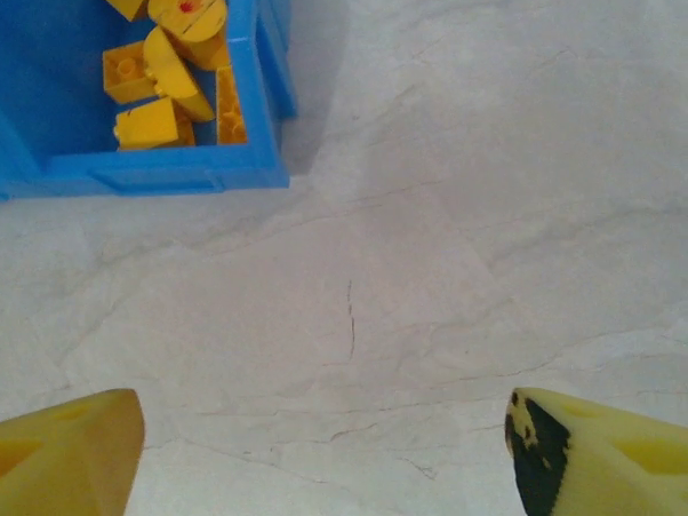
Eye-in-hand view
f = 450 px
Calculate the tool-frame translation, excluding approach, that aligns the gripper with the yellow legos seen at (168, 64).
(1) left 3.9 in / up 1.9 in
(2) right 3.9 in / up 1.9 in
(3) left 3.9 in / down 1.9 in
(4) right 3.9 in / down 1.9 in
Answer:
(1) left 3.9 in / up 1.9 in
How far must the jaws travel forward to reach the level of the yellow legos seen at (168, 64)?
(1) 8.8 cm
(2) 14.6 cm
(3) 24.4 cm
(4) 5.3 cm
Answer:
(3) 24.4 cm
